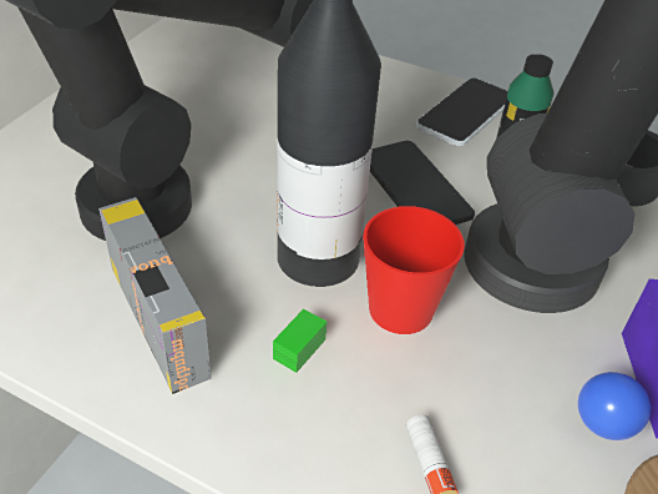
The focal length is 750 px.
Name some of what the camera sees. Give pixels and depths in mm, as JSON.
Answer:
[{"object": "phone", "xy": [416, 181], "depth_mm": 883}, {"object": "ball", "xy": [613, 406], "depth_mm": 619}, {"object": "battery", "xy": [431, 459], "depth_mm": 606}]

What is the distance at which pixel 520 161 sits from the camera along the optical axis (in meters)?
0.712

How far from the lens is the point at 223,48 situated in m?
1.103

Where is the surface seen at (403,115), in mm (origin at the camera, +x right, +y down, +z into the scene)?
(98, -174, 996)

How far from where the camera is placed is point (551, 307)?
0.744 m

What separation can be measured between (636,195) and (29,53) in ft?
2.484

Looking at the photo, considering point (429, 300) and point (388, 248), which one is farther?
point (388, 248)

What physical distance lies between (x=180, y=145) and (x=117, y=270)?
0.145 m

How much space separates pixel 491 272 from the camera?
748mm

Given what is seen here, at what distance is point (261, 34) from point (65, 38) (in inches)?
12.08

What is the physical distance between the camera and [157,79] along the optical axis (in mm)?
1034

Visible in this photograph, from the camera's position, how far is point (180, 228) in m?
0.816

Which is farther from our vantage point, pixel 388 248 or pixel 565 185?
pixel 388 248

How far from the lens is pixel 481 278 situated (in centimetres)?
76.4

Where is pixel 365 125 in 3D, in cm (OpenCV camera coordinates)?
(3.1, -10.5, 64.6)

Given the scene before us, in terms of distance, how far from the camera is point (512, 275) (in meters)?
0.742

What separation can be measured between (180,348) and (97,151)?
228 millimetres
